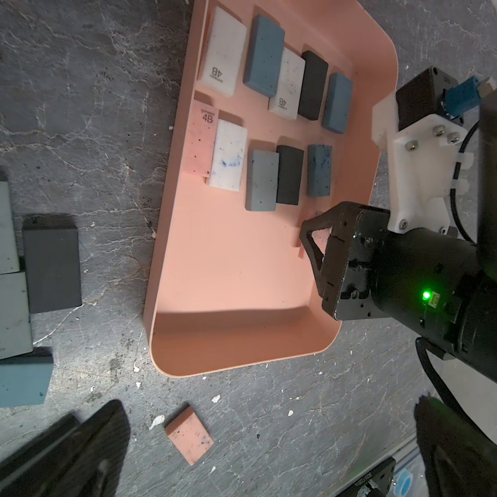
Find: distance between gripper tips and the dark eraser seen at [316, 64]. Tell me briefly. 246 mm from the fingertips.
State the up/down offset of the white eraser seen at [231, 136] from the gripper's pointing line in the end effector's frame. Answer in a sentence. Moving 62 mm up aligns it.
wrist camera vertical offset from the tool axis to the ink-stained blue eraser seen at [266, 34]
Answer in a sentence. Nudge it 123 mm up.
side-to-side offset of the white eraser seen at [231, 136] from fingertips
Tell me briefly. Just about 29 mm to the left.
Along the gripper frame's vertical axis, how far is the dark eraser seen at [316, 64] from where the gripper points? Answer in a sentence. Move the gripper 107 mm up.
